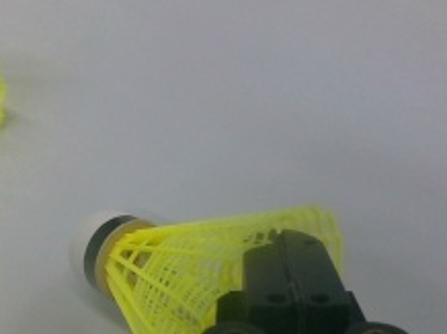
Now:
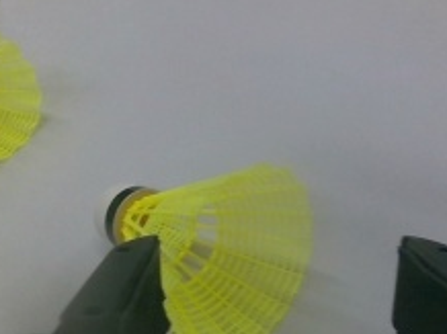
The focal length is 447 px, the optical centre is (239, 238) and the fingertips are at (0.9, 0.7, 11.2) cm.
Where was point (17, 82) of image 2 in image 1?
out of view
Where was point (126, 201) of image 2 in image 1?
[114, 233]
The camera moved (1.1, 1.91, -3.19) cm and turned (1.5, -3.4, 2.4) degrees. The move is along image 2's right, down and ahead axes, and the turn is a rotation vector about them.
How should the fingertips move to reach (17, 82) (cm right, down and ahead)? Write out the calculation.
Same point in image 1: out of view, so can't triangulate
Depth by eye ≈ 22.9 cm
Right of the camera ≈ -11.5 cm
Down from the camera ≈ -8.1 cm
Offset = (right, down, depth) − fingertips = (-11.5, -8.1, 22.9) − (0.9, 0.7, 11.2) = (-12.4, -8.8, 11.7) cm
Between the fingers? no
